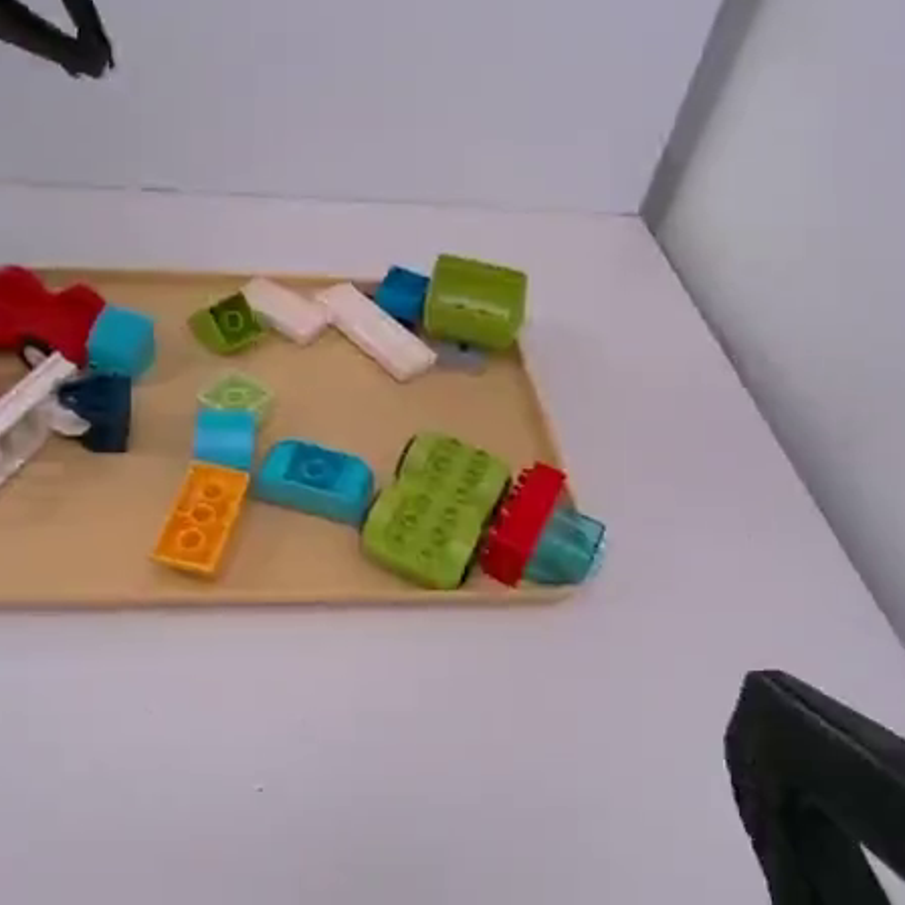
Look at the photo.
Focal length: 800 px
Depth-wise, along the approach, the wooden tray @ (x=61, y=540) lies in front of the fingers by 0.272 m.
Compared with the jaws, the wooden tray @ (x=61, y=540) is off to the left.
